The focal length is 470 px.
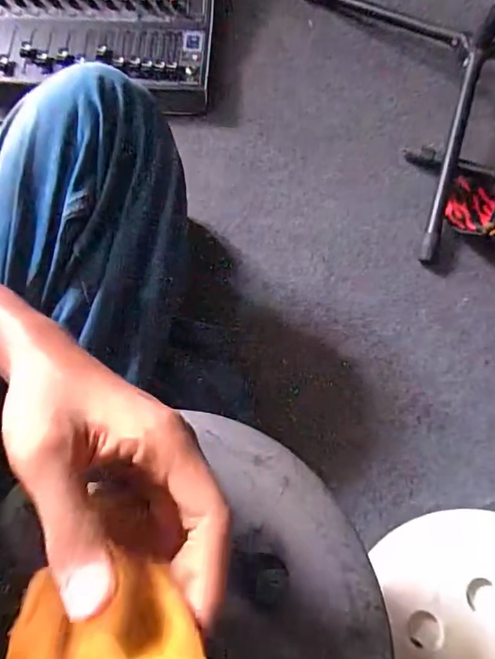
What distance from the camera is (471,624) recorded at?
472 millimetres

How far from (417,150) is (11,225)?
1.689ft

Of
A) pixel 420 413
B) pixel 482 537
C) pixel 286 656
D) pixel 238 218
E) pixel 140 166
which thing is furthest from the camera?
pixel 238 218

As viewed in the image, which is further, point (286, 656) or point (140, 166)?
point (140, 166)

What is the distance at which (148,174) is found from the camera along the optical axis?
0.408 meters

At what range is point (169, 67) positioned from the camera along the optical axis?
0.613 meters

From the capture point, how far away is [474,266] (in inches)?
23.05

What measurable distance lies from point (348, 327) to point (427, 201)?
0.653 ft

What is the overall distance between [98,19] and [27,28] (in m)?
0.103

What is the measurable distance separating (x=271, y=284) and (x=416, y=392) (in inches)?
8.45

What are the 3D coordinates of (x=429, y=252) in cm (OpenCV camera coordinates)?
(23.0, -9.9, 58.2)

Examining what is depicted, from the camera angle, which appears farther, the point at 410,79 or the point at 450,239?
the point at 410,79

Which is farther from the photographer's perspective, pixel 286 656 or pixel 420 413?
pixel 420 413

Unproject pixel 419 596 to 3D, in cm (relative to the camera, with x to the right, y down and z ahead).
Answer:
(16.8, 25.8, 48.3)

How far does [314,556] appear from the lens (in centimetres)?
33.9

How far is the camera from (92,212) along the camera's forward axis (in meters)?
0.387

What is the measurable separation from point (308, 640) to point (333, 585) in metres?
0.035

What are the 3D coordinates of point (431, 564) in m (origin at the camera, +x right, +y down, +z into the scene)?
(0.186, 0.233, 0.495)

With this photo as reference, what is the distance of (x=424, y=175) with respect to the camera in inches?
23.95

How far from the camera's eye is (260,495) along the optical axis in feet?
1.162

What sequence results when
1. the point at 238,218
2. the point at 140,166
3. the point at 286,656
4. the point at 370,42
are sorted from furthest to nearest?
1. the point at 370,42
2. the point at 238,218
3. the point at 140,166
4. the point at 286,656

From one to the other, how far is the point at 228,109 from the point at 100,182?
0.341m

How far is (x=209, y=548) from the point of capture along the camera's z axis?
0.202 metres
